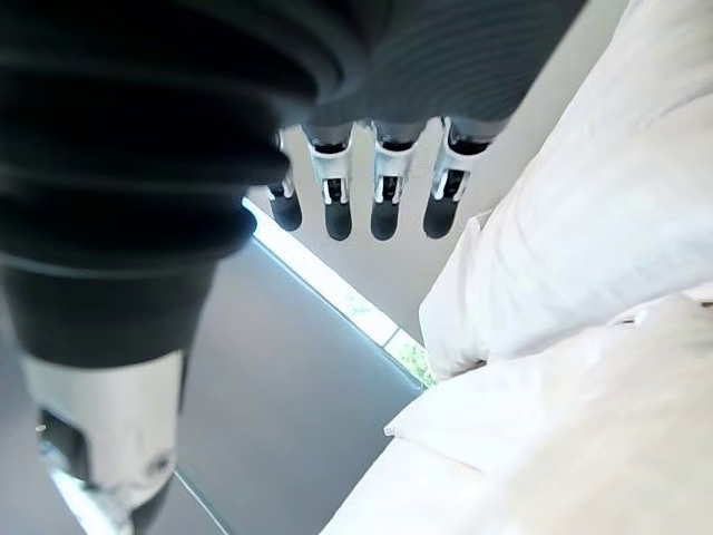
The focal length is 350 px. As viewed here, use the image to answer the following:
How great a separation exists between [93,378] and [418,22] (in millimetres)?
80

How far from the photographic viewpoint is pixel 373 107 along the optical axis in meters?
0.078

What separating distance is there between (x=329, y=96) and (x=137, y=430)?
2.79 inches

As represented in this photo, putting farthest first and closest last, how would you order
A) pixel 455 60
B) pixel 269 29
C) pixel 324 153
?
1. pixel 324 153
2. pixel 455 60
3. pixel 269 29

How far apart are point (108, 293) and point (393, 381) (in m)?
1.403

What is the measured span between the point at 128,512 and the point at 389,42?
102mm

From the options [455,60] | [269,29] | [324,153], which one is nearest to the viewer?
[269,29]

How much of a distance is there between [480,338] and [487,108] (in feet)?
1.907

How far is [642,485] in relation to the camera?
6.14 inches

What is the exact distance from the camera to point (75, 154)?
0.149 feet

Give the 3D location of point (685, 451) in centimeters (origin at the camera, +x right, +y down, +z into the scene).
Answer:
(15.8, 7.6, 15.8)

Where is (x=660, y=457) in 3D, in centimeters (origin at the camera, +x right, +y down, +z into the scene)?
(14.8, 8.0, 16.1)

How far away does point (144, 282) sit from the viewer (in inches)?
2.17

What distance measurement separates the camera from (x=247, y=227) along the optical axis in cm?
6.3

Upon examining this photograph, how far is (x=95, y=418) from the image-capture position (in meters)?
0.062

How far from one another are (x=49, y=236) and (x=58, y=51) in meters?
0.023

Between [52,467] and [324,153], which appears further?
[324,153]

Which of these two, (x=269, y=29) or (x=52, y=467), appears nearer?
(x=269, y=29)

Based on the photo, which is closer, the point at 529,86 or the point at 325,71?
the point at 325,71

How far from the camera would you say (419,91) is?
0.241ft

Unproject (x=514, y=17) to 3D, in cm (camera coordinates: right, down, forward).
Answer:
(3.0, -4.6, 6.0)

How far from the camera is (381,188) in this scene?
184mm

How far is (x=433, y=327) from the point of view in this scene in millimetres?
748
